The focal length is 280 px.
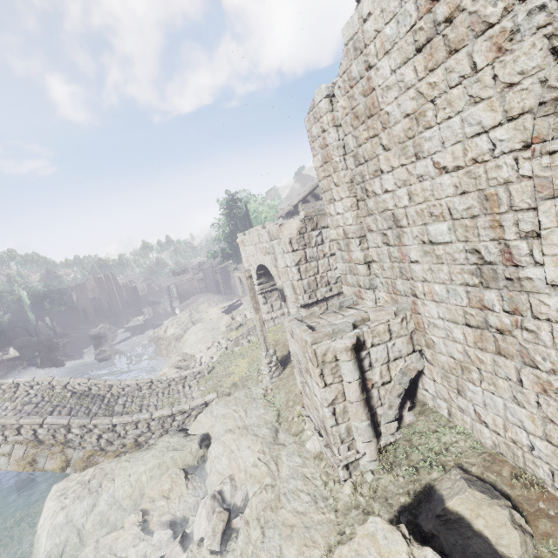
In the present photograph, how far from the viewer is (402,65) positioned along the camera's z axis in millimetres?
5098

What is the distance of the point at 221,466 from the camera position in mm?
8758

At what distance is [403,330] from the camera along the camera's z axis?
6.70 meters

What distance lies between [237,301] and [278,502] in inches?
1045

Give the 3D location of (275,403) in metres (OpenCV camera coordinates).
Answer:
(-0.15, 4.75, 10.66)

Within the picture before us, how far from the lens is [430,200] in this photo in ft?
17.6

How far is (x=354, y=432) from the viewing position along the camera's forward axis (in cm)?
653

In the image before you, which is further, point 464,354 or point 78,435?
point 78,435

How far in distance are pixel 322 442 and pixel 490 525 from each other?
348 cm

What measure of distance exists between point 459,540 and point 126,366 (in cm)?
3161

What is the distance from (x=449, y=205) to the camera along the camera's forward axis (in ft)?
16.5

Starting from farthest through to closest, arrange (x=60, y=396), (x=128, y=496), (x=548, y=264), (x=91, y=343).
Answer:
(x=91, y=343), (x=60, y=396), (x=128, y=496), (x=548, y=264)

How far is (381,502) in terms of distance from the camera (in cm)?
585

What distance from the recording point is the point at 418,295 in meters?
6.38

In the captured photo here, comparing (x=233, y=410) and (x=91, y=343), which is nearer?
(x=233, y=410)

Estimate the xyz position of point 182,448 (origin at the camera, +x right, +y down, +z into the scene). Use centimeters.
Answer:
(-334, 588, 968)

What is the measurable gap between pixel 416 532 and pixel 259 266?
41.4 feet

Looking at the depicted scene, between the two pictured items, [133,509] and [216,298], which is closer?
[133,509]

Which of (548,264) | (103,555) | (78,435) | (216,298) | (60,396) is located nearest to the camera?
(548,264)

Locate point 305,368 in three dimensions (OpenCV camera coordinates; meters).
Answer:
(0.66, 2.23, 6.96)

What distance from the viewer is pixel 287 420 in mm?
9617

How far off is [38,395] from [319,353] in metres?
14.1

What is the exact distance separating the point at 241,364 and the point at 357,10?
1430cm
